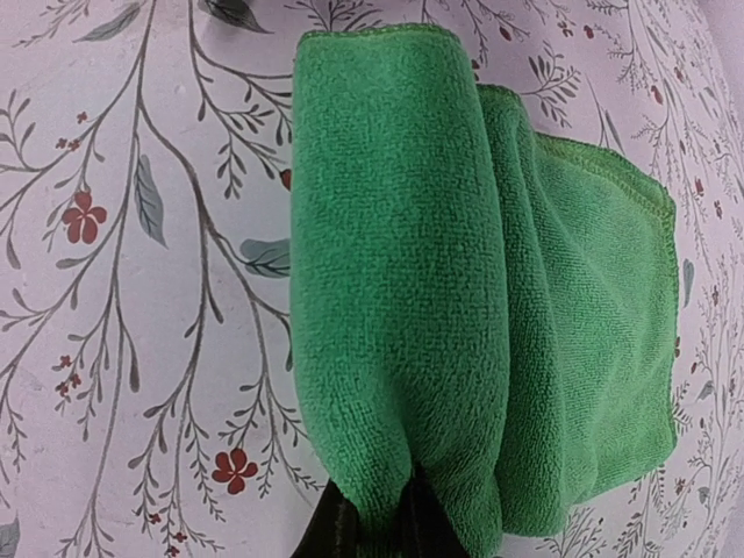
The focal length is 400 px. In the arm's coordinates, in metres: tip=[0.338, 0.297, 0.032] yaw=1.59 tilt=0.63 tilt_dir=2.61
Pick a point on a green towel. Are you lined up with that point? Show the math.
Green towel: at (484, 262)
Spot straight below the gripper: (379, 479)
Offset right in the picture ≈ 0.015 m
Offset up in the picture ≈ 0.053 m
Picture right, in the arm's axes = (cos(yaw), sin(yaw)) = (cos(1.59), sin(1.59)) = (-0.019, 1.000)
Picture up, in the arm's axes = (-sin(yaw), cos(yaw)) = (-1.000, -0.019)
Move = offset right × picture right + offset up × picture up = 0.015 × (-0.019, 1.000) + 0.053 × (-1.000, -0.019) = (-0.053, 0.014) m
Target = tip + move = (0.338, 0.297) + (-0.053, 0.014) = (0.285, 0.311) m
Length of the move = √((-0.053)² + 0.014²) = 0.055 m
Lined up (within 0.02 m)? 0.055 ≥ 0.02, so no
